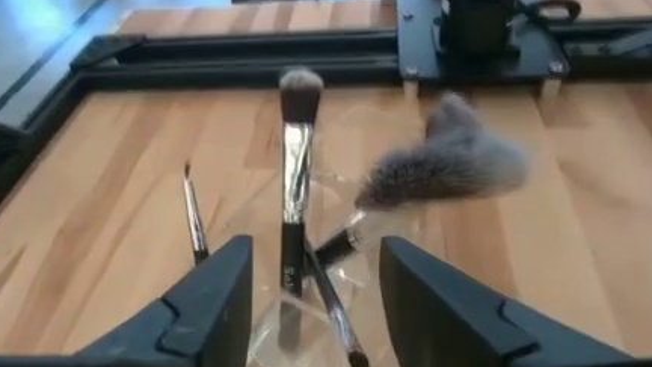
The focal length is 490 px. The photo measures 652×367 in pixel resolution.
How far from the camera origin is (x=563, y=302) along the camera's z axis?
0.887 feet

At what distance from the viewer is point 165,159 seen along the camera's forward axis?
15.00 inches

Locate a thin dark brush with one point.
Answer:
(193,215)

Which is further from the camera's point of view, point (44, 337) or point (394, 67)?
point (394, 67)

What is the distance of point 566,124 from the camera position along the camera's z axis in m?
0.378

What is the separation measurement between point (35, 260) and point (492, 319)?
1.071 ft

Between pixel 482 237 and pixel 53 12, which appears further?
pixel 53 12

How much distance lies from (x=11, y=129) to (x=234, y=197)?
0.198 m

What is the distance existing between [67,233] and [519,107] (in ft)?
1.153

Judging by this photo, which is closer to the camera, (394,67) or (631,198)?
(631,198)

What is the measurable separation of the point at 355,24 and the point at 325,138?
0.560 ft

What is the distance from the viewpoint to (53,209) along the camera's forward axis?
346 millimetres

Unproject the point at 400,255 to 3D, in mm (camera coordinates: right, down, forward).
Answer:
(14, 14, 96)

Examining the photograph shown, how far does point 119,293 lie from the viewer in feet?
0.945

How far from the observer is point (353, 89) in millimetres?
431

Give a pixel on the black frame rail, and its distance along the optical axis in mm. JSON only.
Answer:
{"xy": [243, 50], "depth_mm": 474}

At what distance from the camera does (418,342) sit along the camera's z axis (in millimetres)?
87

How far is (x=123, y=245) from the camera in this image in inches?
12.48

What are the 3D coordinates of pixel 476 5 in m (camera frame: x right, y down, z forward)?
(0.111, -0.134, 0.377)
